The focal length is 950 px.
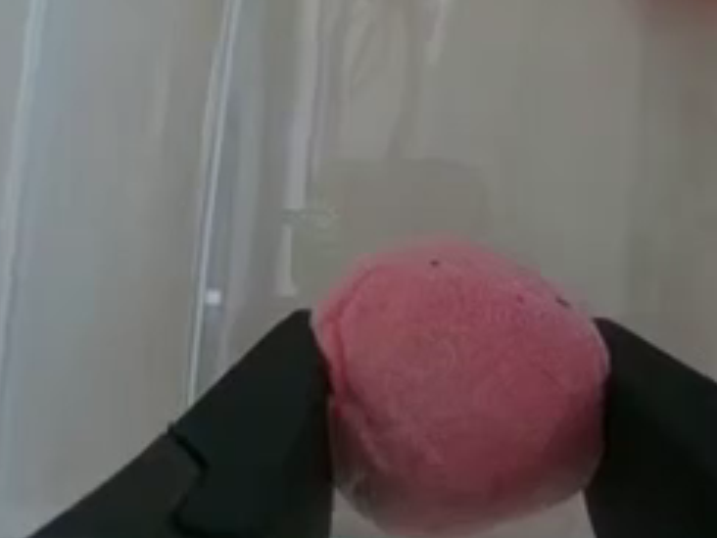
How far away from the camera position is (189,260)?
0.425 ft

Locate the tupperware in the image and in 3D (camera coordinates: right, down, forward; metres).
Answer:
(27, 107), at (-0.045, -0.022, 0.129)

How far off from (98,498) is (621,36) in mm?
95

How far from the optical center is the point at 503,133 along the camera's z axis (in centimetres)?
12.9

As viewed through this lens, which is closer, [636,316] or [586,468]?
[586,468]

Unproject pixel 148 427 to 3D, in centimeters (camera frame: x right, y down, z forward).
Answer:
(-2.8, 2.1, 13.0)

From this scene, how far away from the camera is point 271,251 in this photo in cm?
12.9

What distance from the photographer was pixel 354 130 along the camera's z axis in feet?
0.42

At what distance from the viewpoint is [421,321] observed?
0.304 feet

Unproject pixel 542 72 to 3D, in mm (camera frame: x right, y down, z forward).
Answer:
(25, -27, 129)

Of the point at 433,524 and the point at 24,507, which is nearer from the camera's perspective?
the point at 433,524

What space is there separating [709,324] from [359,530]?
0.181 feet

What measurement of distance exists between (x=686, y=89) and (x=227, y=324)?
0.07 metres

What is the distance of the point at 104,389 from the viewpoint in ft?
0.43

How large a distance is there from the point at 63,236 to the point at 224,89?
0.03 m

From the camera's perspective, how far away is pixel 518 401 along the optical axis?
90mm

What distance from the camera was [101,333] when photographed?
0.13 meters
